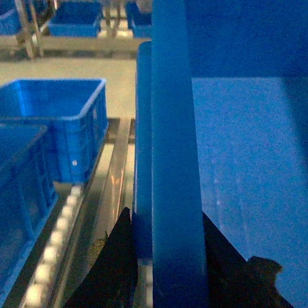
1. Please estimate how far the blue box @ [62, 121] lies from the surface at [239, 298]. (Unit: inches) Reply in plain English.
19.9 inches or so.
2. Please estimate how far the surface at [189, 75] lies from the surface at [29, 191]. (Unit: inches) Reply in plain English.
15.8 inches or so.
3. Please estimate how far the surface at [194, 128] lies from the surface at [44, 287]. (Unit: inches) Reply in plain English.
15.6 inches or so.
4. Please estimate how far the surface at [269, 167] lies from the surface at [34, 227]. (Unit: inches) Reply in plain English.
15.4 inches or so.
5. Find the depth of the surface at [189, 75]. (Unit: inches) Reply in plain English.
I'd estimate 3.9 inches.
6. what is the distance from camera to the blue box @ [62, 121] minus the distance to the surface at [34, 227]
(Unit: inches) Reply in plain English.
Around 2.8 inches deeper.
